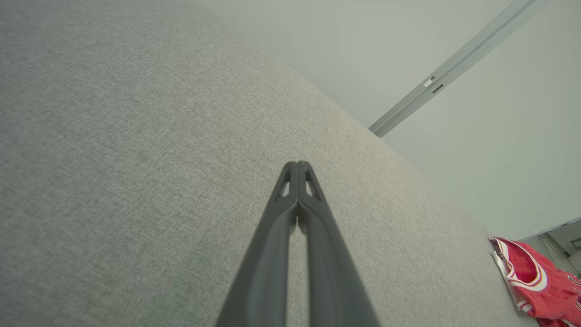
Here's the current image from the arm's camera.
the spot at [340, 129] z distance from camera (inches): 13.3
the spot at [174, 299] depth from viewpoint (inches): 4.7
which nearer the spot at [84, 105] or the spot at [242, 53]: spot at [84, 105]
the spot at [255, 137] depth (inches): 8.7
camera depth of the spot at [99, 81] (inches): 6.5
